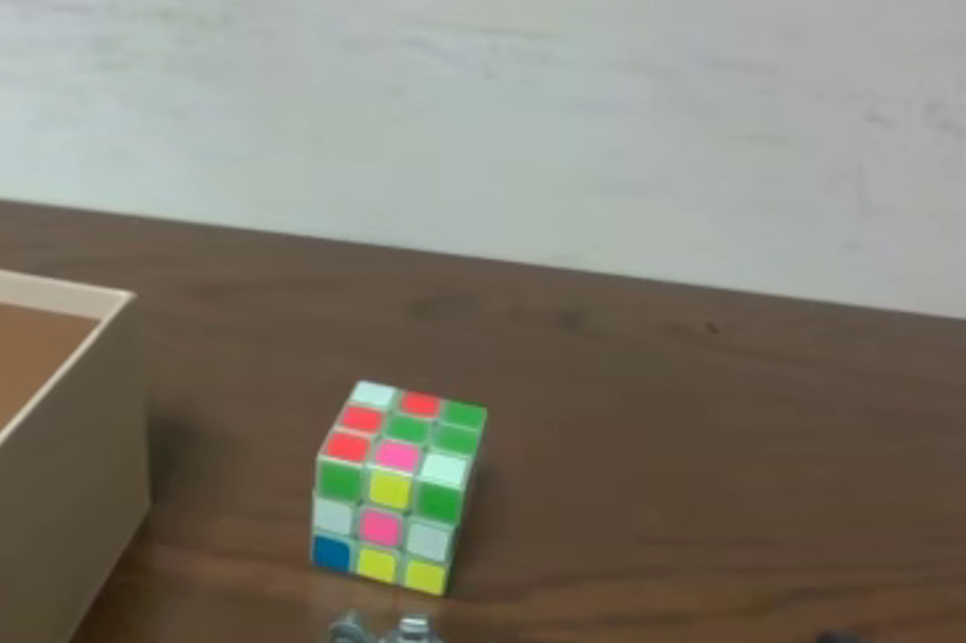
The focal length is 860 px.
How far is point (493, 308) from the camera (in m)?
0.55
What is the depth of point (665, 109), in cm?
55.1
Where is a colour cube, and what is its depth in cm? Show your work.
Location: (395, 464)
Endpoints: (370, 576), (413, 393)
Size in the image = sqrt((413 - 370)^2 + (576 - 393)^2) = 188 px
Actual size: about 7.4 cm
Distance from the camera = focal length * actual size / size in the image = 860 * 7.4 / 188 = 33.9 cm
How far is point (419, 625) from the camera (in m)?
0.24
